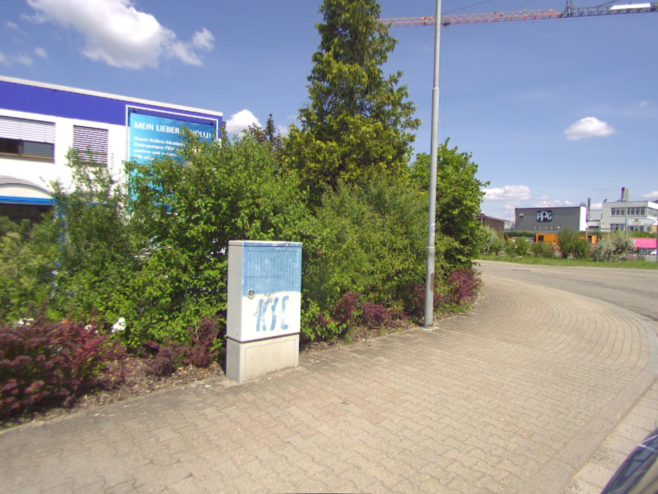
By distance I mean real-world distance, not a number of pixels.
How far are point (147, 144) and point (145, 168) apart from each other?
1098 cm

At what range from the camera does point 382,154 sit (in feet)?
30.5

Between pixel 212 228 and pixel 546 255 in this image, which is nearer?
pixel 212 228

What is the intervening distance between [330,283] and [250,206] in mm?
1670

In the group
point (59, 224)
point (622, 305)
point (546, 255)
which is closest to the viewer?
point (59, 224)

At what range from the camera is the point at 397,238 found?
7.03 m

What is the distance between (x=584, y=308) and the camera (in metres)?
8.55

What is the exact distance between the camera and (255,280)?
4.13m

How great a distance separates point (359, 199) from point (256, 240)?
474 cm

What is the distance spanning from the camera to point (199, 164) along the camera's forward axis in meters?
4.99

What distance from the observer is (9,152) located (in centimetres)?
1308

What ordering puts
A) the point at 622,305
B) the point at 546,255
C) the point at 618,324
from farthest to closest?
the point at 546,255 → the point at 622,305 → the point at 618,324

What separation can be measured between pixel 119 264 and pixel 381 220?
14.8 feet

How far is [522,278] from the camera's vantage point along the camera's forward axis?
14.9 m

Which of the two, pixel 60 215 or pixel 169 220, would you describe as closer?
pixel 169 220

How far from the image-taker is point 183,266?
5.03m

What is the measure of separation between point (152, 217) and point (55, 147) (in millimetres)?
10818

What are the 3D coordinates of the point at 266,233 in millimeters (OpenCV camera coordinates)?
(-707, -153, 4625)

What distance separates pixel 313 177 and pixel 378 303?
3.45 metres

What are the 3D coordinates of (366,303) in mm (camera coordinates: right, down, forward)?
(624, 914, 6874)

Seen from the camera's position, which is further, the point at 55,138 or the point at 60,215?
the point at 55,138

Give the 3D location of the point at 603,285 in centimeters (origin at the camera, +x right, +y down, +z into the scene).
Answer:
(863, 117, 1295)

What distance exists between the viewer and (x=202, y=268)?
5436 mm
